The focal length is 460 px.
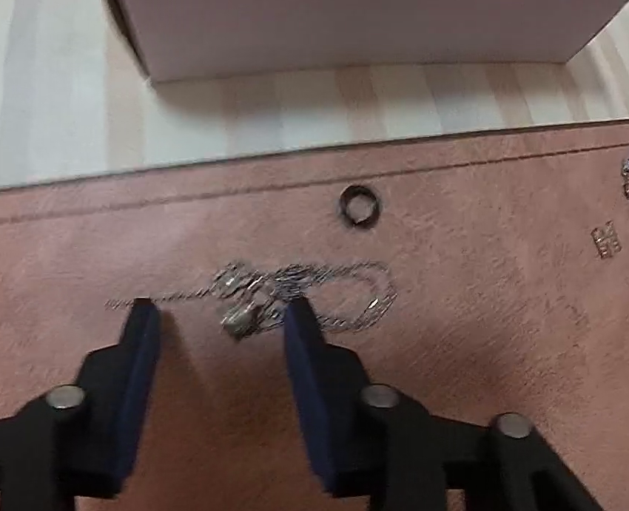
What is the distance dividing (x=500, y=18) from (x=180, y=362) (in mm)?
152

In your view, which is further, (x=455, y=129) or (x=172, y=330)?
(x=455, y=129)

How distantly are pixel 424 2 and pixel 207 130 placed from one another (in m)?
0.080

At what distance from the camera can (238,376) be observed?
0.426ft

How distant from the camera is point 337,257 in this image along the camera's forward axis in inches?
5.51

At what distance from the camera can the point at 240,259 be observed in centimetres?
13.5

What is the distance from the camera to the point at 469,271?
0.479ft

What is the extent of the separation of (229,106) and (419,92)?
6.9 cm

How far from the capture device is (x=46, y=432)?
0.206 feet

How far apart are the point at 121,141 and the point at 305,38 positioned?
68mm

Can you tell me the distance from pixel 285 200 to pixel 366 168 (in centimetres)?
2.9

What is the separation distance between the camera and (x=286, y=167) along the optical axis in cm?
14.2

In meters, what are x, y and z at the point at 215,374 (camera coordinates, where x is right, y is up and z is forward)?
(-0.028, -0.036, 0.129)

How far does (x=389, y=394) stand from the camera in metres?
0.086

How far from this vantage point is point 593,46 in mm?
177

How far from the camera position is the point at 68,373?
12.1 cm

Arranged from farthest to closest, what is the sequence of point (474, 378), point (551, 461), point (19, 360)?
1. point (474, 378)
2. point (19, 360)
3. point (551, 461)

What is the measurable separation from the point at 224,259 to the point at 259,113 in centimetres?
4.9

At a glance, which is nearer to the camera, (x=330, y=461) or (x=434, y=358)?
(x=330, y=461)

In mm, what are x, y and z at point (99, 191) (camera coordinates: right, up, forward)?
(-68, 20, 131)

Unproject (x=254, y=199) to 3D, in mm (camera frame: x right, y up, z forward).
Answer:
(-19, 17, 139)

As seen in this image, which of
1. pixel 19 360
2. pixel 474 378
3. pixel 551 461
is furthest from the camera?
pixel 474 378

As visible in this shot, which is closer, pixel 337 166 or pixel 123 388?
pixel 123 388
